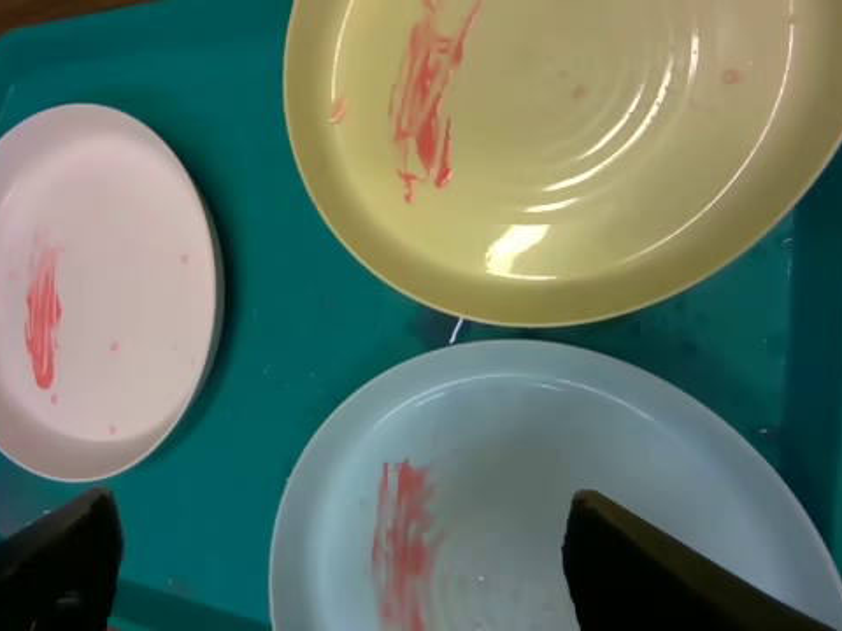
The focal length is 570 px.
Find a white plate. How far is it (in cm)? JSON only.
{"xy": [83, 279], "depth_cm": 29.8}
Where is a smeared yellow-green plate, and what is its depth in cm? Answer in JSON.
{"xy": [558, 148], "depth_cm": 20.5}
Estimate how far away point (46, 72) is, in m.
0.313
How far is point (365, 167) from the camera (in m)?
0.230
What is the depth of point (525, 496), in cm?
21.1
